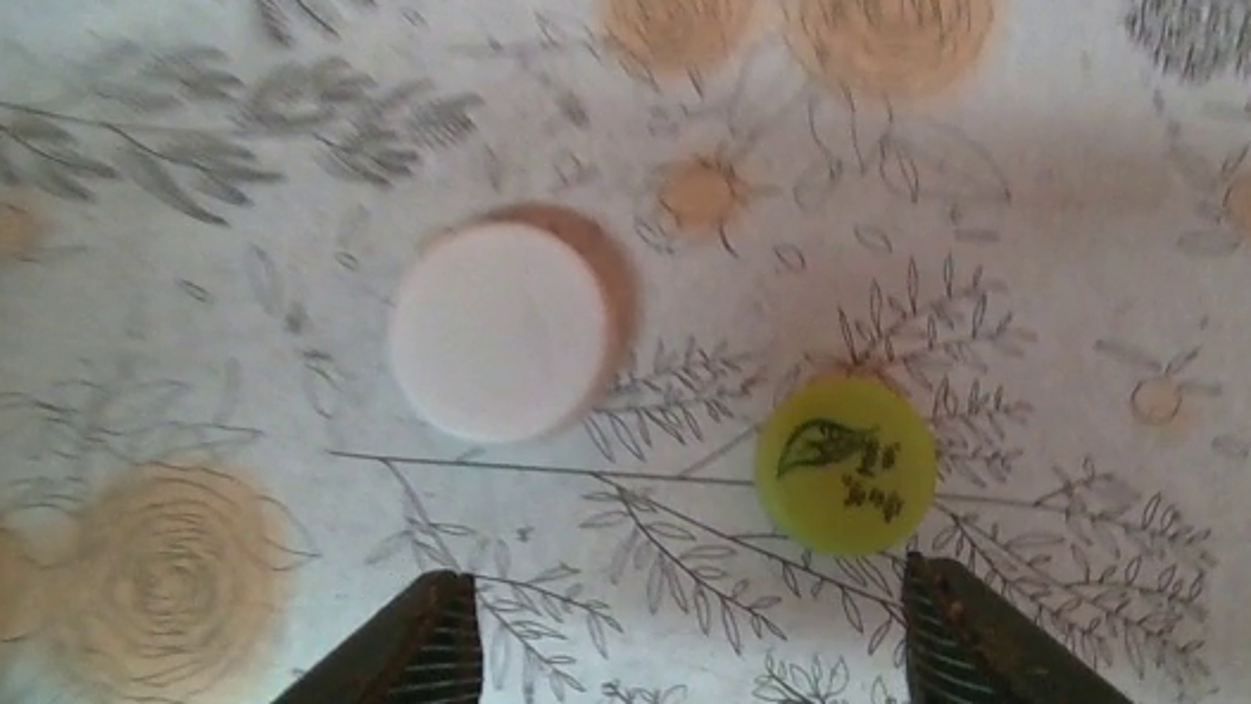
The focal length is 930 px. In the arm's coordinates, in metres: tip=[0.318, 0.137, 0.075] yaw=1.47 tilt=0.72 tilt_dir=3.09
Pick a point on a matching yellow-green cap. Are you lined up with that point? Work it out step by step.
Matching yellow-green cap: at (847, 467)
Going straight down, the gripper lands at: (708, 579)
Error right in the image ≈ 0.023 m
Error up in the image ≈ 0.017 m
Image right, in the arm's axes = (cos(yaw), sin(yaw)) = (cos(1.47), sin(1.47)) = (0.101, 0.995)
Image up, in the arm's axes = (-sin(yaw), cos(yaw)) = (-0.995, 0.101)
Move = error right * image right + error up * image up = 0.023 * (0.101, 0.995) + 0.017 * (-0.995, 0.101) = (-0.015, 0.025) m
Target = tip + move = (0.318, 0.137) + (-0.015, 0.025) = (0.303, 0.162) m
Length of the move = sqrt((-0.015)^2 + 0.025^2) = 0.029 m
Lined up (within 0.02 m)? 0.029 >= 0.02, so no
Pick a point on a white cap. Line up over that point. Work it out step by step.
White cap: at (505, 331)
Going straight down, the gripper lands at: (708, 579)
Error right in the image ≈ -0.034 m
Error up in the image ≈ 0.042 m
Image right, in the arm's axes = (cos(yaw), sin(yaw)) = (cos(1.47), sin(1.47)) = (0.101, 0.995)
Image up, in the arm's axes = (-sin(yaw), cos(yaw)) = (-0.995, 0.101)
Move = error right * image right + error up * image up = -0.034 * (0.101, 0.995) + 0.042 * (-0.995, 0.101) = (-0.045, -0.030) m
Target = tip + move = (0.318, 0.137) + (-0.045, -0.030) = (0.273, 0.107) m
Length of the move = sqrt((-0.045)^2 + (-0.030)^2) = 0.054 m
Already lined up (within 0.02 m)? 0.054 >= 0.02, so no
